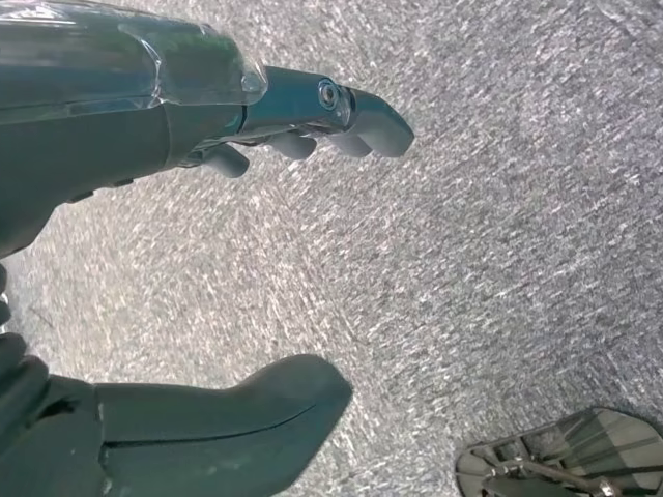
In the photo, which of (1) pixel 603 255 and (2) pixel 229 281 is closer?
(1) pixel 603 255

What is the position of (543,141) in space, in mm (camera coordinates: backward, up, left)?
(-392, 92, -182)

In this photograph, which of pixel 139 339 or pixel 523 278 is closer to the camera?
pixel 523 278

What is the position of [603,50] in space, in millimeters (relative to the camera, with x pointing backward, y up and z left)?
(-371, 162, -221)

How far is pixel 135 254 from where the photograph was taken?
28.06 inches

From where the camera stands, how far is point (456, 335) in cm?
42.4

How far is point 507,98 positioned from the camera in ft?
1.345

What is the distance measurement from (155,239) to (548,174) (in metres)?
0.549

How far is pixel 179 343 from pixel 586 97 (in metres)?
0.569

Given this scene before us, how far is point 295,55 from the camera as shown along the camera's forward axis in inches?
21.59

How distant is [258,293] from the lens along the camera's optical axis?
0.561 meters

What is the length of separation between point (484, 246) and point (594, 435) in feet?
0.561

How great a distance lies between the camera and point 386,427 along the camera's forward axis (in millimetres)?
456

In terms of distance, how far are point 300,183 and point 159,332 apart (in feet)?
1.092

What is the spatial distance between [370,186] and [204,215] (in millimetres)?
265

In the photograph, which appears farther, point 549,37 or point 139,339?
point 139,339

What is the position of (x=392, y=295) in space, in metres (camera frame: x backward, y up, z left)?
(-0.462, -0.048, -0.061)

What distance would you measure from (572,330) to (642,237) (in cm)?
8.9

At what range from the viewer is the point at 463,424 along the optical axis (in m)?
0.415

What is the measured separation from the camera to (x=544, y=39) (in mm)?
396

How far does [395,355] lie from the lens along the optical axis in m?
0.456
